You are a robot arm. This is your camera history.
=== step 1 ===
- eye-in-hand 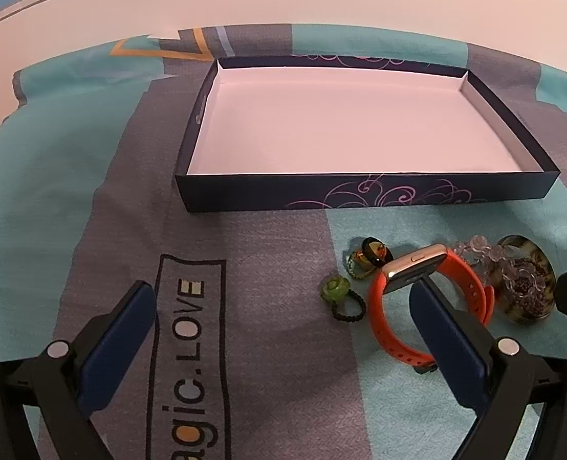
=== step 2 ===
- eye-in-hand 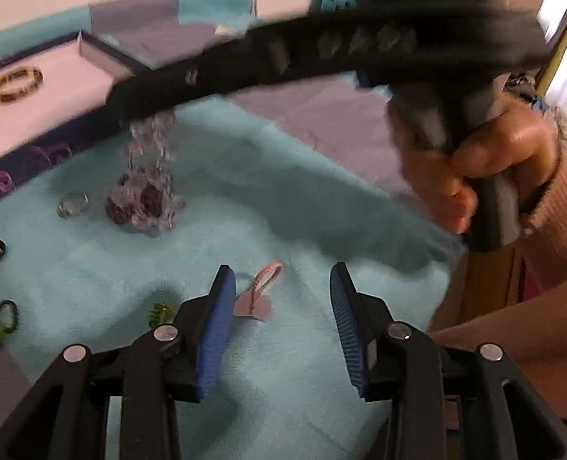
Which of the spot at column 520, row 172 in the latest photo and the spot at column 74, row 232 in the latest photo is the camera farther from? the spot at column 74, row 232 in the latest photo
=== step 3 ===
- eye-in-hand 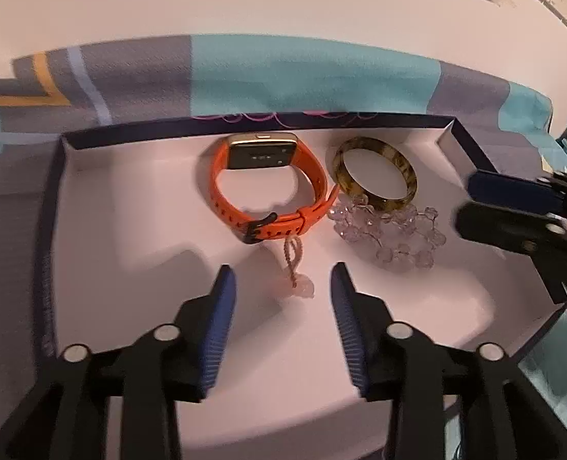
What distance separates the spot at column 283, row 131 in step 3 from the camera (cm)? 19.2 cm
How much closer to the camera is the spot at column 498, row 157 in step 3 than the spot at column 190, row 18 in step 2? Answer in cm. 17.5 cm
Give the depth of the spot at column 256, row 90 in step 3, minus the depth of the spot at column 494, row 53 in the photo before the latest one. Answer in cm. 16.9 cm
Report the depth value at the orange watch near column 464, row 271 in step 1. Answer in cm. 15.6 cm
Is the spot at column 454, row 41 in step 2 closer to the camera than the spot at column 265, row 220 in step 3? yes
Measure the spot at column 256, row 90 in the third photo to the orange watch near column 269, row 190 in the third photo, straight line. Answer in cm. 10.1 cm
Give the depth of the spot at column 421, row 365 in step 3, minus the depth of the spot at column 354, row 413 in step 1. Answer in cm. -6.0 cm
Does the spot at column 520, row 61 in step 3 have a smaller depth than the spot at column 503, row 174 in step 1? no
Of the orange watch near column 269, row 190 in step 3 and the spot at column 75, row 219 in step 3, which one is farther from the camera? the orange watch near column 269, row 190 in step 3
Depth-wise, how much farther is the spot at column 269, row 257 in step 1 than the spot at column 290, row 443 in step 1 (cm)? 6.3 cm
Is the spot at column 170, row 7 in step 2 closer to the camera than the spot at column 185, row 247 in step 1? no
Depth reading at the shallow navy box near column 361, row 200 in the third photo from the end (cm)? 19.7 cm
